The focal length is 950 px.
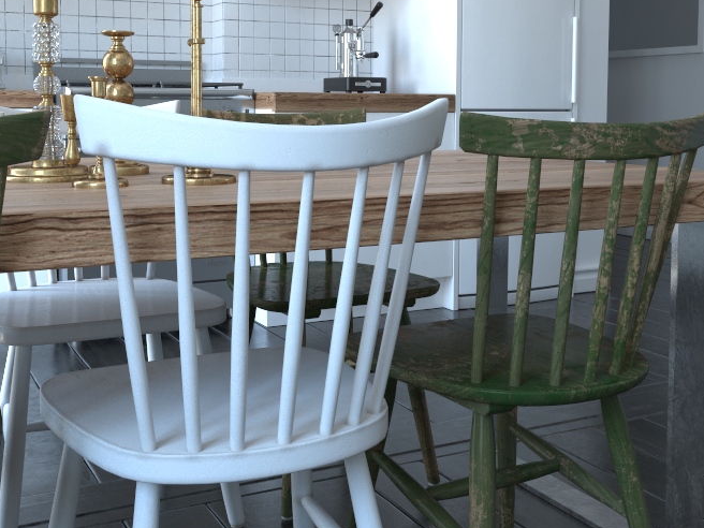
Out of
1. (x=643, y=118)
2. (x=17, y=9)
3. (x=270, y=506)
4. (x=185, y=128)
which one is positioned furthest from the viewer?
(x=643, y=118)

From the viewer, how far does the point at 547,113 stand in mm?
3931

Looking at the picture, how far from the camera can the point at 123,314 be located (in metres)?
1.04

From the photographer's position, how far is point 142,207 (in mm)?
1057

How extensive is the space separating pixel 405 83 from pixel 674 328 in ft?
8.47

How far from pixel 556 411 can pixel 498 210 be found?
146cm

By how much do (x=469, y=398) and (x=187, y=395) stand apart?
1.47 feet

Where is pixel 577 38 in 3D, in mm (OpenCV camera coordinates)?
(969, -966, 3970)

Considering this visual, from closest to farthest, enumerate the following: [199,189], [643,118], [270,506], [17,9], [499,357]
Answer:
[199,189] < [499,357] < [270,506] < [17,9] < [643,118]

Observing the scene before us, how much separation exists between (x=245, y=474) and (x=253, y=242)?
0.26 meters

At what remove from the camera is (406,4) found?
13.2ft

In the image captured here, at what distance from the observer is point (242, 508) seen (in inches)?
75.7

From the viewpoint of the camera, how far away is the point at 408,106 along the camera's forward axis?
11.9ft

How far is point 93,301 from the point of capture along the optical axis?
190 centimetres

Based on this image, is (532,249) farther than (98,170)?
No

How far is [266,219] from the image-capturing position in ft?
3.69

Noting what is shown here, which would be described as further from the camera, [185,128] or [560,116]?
[560,116]

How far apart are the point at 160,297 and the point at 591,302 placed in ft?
8.37

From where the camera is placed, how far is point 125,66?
1.59 metres

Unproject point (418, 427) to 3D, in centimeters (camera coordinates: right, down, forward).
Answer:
(14, 36, 211)

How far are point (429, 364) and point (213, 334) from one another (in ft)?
6.97

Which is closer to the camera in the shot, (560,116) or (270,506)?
(270,506)

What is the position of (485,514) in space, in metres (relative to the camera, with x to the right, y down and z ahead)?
(0.19, 0.35, 1.37)
